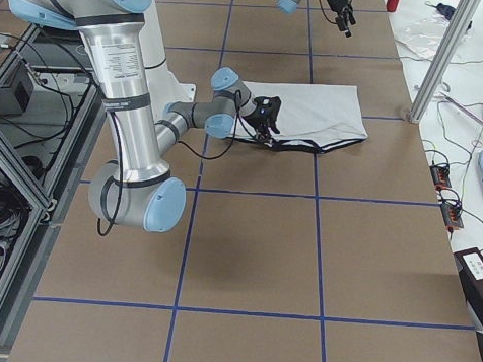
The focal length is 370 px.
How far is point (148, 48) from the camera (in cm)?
121.7
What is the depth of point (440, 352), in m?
0.96
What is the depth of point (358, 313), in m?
1.01
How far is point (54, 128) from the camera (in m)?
2.44
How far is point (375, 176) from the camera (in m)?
1.29
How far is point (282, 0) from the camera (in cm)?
150.6
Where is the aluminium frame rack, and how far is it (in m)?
(6, 163), 1.795 m
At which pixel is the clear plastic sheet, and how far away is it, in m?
(424, 32), 1.972 m
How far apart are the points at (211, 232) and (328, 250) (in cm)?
35.9
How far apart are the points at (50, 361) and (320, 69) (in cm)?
145.8
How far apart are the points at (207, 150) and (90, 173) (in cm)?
41.1
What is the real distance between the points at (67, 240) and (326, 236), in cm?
79.0
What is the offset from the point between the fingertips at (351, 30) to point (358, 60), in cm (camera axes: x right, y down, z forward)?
5.6, 9.0, 8.9
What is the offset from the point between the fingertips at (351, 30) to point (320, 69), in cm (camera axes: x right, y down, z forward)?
-12.2, 14.2, 5.8
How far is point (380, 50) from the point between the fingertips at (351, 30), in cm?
22.1
